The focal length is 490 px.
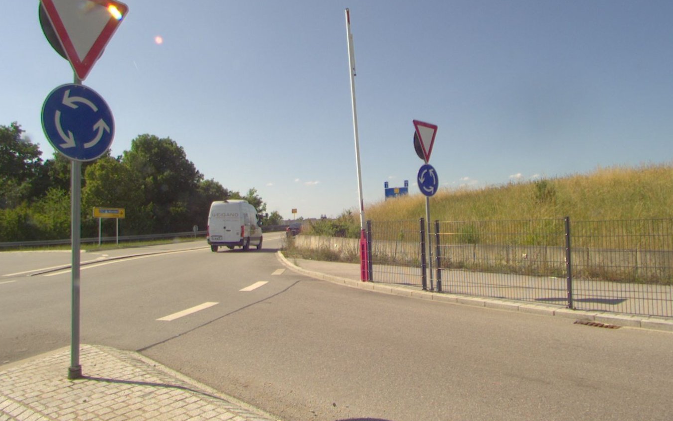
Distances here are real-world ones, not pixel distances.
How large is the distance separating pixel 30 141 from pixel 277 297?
6572 centimetres

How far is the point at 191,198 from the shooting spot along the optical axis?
63.6 metres

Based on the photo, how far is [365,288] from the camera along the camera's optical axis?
1015 centimetres

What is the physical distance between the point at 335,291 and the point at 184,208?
54787 mm

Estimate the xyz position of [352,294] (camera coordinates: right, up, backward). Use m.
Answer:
(0.29, -1.54, -9.28)

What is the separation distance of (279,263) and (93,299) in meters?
8.14

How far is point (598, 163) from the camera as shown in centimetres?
2246

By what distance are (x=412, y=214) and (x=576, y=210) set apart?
7833 millimetres

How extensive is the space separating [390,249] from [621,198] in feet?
32.1

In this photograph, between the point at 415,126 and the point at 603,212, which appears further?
the point at 603,212

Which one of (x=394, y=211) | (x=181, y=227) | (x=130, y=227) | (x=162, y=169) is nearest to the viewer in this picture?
(x=394, y=211)

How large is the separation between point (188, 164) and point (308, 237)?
49258 mm

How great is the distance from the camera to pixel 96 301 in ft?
28.5

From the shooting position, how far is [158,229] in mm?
57959

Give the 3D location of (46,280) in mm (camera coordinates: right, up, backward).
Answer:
(-7162, -1669, -11899)

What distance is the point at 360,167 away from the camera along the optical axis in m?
10.9

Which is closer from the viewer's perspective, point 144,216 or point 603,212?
point 603,212

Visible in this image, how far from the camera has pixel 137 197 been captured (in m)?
51.2

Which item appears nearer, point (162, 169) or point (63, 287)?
point (63, 287)

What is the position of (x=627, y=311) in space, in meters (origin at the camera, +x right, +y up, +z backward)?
(4.32, -1.45, -7.34)

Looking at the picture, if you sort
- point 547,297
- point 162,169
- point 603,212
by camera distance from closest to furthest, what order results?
point 547,297 < point 603,212 < point 162,169

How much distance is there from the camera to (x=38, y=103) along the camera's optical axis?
3592mm

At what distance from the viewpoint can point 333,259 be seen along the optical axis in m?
17.3
